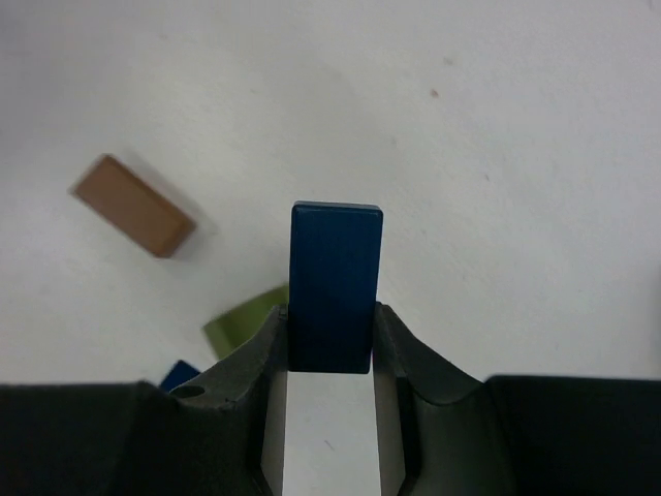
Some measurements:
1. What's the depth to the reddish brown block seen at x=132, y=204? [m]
0.223m
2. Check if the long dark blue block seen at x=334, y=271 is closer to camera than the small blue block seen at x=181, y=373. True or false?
true
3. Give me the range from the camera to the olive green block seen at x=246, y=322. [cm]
25.2cm
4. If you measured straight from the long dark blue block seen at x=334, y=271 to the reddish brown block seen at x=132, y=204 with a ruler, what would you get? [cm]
15.2cm
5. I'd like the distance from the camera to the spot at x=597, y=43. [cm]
28.9cm
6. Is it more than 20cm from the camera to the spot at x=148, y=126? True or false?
true
